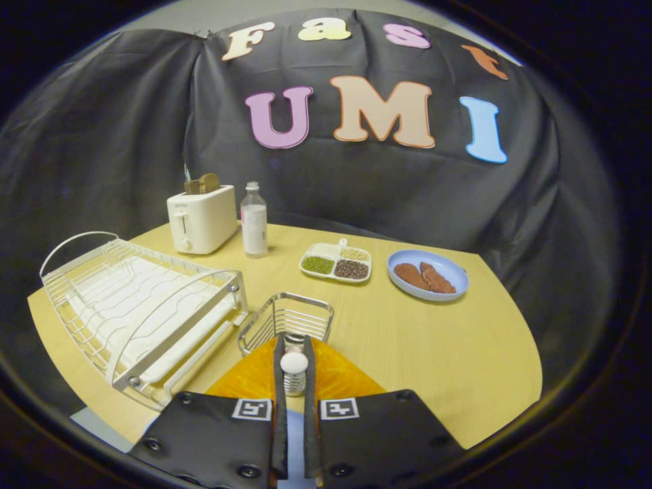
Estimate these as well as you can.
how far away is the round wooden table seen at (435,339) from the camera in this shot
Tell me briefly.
The round wooden table seen at (435,339) appears at a camera distance of 30.1 centimeters.
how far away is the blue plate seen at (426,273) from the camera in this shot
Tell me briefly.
The blue plate seen at (426,273) appears at a camera distance of 46.3 centimeters.
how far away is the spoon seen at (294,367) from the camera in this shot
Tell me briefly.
The spoon seen at (294,367) appears at a camera distance of 9.9 centimeters.
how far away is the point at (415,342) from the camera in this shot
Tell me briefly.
The point at (415,342) appears at a camera distance of 29.8 centimeters.
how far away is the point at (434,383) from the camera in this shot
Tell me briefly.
The point at (434,383) appears at a camera distance of 22.0 centimeters.
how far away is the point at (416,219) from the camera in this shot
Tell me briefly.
The point at (416,219) appears at a camera distance of 74.7 centimeters.
